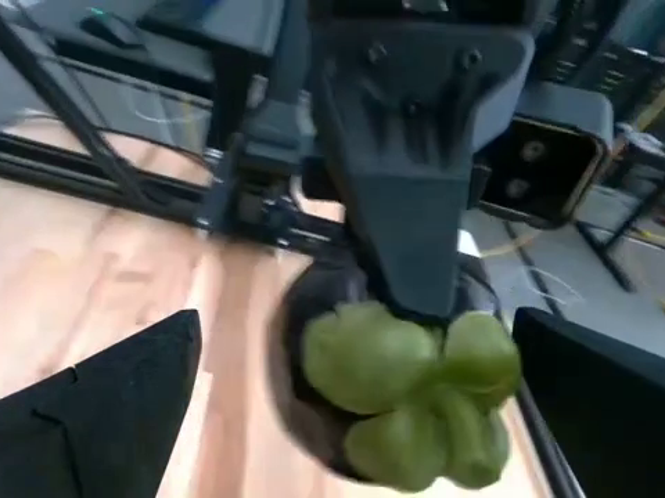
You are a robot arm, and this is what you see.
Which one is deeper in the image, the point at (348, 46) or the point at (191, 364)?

point at (348, 46)

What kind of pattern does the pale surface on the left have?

Wood grain

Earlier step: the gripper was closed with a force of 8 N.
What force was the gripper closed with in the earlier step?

8 N

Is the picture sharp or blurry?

The picture is somewhat blurry, especially in the background.

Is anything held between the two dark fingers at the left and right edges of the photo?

No, nothing is gripped between them

